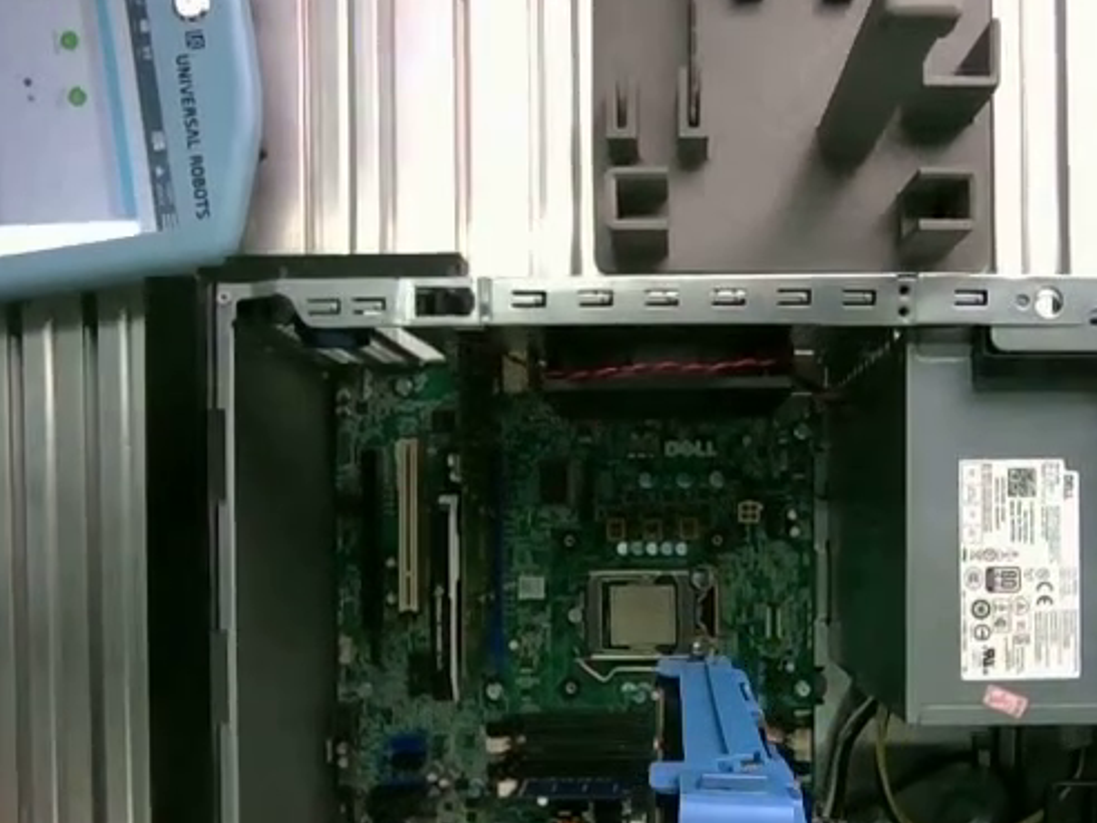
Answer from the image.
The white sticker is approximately 0.042 m in width.
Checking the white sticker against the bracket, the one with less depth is the bracket.
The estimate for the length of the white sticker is 0.077 m.
